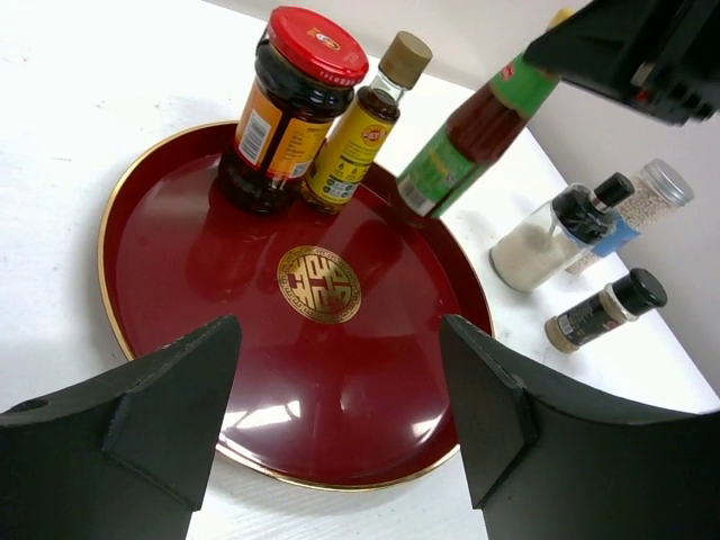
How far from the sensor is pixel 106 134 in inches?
12.65

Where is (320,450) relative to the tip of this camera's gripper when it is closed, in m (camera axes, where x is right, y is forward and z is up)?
(-0.014, 0.114, -0.088)

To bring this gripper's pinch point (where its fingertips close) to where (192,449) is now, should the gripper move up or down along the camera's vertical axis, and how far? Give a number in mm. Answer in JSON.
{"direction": "down", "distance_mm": 26}

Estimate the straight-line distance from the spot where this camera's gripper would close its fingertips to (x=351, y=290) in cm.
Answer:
19.9

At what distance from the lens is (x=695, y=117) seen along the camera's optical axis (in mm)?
251

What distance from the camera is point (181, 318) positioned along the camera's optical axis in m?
0.27

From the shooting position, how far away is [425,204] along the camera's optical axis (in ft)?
1.18

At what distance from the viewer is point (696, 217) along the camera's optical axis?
2.056 feet

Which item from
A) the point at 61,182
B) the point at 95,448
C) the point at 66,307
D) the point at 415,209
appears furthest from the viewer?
the point at 415,209

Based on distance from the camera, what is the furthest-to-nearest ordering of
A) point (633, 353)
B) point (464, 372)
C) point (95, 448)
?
1. point (633, 353)
2. point (464, 372)
3. point (95, 448)

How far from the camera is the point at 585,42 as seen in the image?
9.85 inches

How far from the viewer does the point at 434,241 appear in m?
0.42

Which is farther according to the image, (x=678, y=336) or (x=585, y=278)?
(x=678, y=336)

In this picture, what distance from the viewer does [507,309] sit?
0.44 metres

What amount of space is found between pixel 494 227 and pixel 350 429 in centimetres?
33.2

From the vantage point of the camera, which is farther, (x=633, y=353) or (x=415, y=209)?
(x=633, y=353)

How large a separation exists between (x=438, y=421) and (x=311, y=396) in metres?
0.10

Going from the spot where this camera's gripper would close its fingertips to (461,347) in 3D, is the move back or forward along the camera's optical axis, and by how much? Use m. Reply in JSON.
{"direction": "back", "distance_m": 0.028}

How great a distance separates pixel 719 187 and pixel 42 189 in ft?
2.57

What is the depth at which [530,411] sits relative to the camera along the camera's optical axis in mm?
76

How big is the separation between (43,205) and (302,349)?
0.18 metres

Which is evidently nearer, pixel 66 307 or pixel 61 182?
pixel 66 307

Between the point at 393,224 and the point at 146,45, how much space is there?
28.1cm

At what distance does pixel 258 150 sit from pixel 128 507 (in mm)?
254

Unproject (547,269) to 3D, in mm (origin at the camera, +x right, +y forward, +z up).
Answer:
(196, 437, 7)

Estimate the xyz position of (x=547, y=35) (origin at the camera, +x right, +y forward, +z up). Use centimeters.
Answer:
(12.2, 27.2, 15.1)

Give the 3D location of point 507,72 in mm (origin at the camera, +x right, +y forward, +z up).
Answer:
(104, 291, 136)
